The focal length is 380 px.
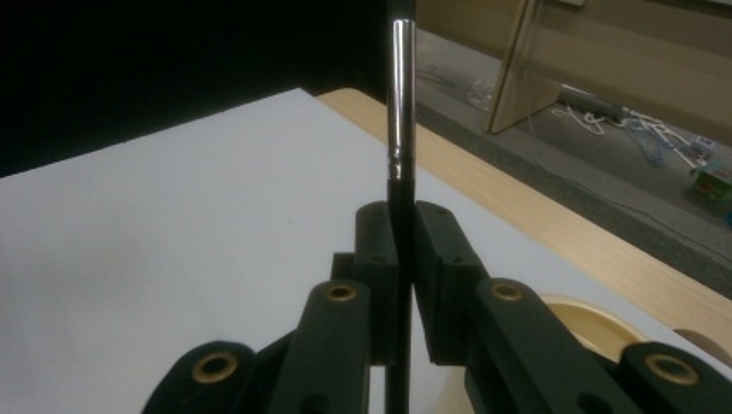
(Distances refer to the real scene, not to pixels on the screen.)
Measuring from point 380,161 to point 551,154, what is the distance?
1.528 meters

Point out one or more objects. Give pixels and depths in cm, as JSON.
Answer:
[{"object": "thin black brush", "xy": [399, 156], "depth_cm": 8.9}]

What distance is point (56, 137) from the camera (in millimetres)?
640

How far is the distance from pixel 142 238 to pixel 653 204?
1778 mm

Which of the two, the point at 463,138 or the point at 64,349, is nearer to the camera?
the point at 64,349

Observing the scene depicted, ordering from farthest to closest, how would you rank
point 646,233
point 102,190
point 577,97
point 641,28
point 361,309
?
point 577,97
point 646,233
point 641,28
point 102,190
point 361,309

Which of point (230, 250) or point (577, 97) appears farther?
point (577, 97)

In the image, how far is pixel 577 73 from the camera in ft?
4.632

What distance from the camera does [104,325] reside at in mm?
275

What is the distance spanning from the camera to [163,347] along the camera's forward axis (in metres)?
0.265

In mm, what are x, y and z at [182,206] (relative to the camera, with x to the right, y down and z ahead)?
(-181, -1, 371)

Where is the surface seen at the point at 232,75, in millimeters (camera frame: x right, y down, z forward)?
(-295, -292, 830)

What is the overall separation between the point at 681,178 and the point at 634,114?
53.2 cm

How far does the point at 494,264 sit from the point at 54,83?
29.01 inches

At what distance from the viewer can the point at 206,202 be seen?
37.6 cm

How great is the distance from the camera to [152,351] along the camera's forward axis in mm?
263

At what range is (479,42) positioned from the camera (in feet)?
5.323

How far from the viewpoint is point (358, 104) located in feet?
1.894
